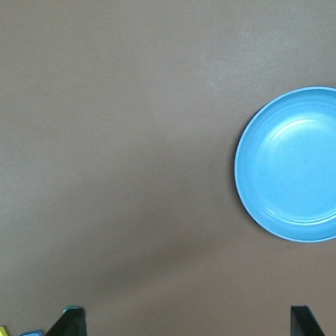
Query: Would the gripper still be short of the blue plate near x=312, y=163 after advancing 0.2 m in the direction it points? Return a boolean.
Result: true
Query: In camera terms, does the TCP go up or down to point at the blue plate near x=312, y=163?
Result: up
Query: Does the blue plate near x=312, y=163 lie left or right of the jaws?
Result: right
